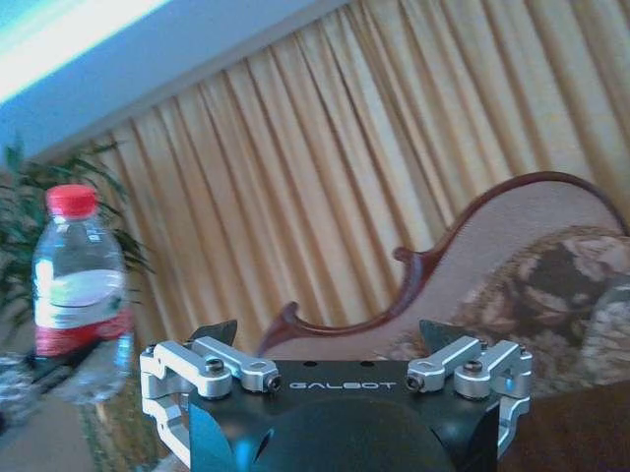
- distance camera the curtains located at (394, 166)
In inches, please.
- About 82.8 in from the camera.
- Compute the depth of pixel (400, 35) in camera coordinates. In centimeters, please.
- It's about 212.8 cm away.
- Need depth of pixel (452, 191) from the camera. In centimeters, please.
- Roughly 209.4 cm from the viewpoint.
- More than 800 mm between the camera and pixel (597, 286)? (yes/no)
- yes
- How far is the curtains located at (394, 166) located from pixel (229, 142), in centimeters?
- Somewhere around 102.0 cm.
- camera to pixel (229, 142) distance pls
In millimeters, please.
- Pixel (229, 142) sits about 2390 mm away.
